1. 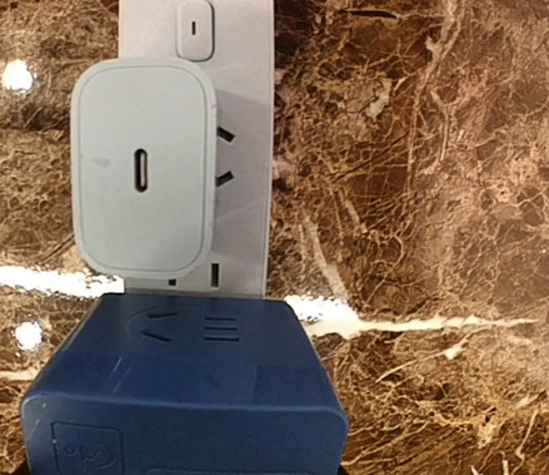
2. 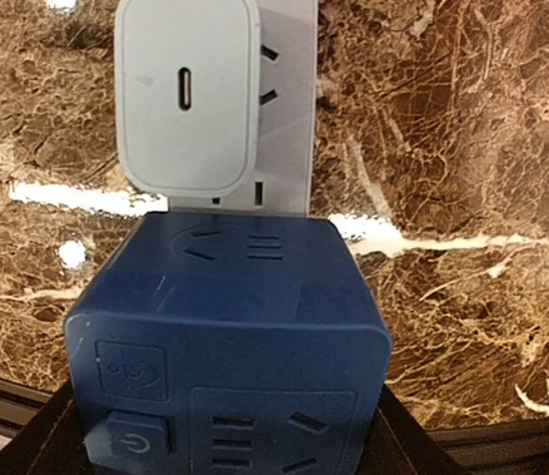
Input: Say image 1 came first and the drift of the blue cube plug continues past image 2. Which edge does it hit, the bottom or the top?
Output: The top
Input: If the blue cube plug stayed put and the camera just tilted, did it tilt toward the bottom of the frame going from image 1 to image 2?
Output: Yes
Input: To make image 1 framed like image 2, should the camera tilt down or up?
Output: Down
